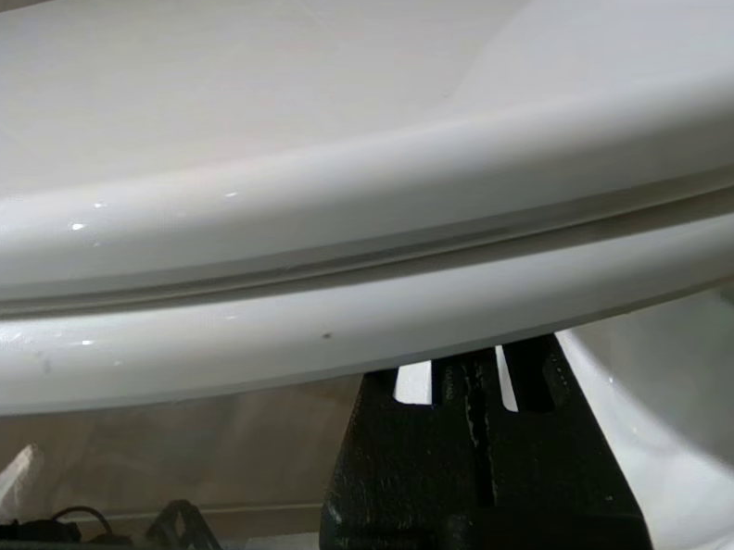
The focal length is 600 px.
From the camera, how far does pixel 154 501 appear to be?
963 mm

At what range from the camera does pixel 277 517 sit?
1.112m

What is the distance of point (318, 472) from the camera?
1.101 m

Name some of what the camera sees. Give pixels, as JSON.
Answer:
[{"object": "seat", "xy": [357, 339]}]

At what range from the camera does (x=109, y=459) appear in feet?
2.925

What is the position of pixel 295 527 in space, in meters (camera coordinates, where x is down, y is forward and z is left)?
(0.466, 1.121, 0.130)

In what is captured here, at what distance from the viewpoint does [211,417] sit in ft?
3.084

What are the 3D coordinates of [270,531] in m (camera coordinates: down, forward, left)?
(0.470, 1.118, 0.176)

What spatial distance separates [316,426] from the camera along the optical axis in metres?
1.058

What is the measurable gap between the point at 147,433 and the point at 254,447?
0.183 m

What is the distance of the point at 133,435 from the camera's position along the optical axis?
89.0 centimetres

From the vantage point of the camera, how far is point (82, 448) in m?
0.861
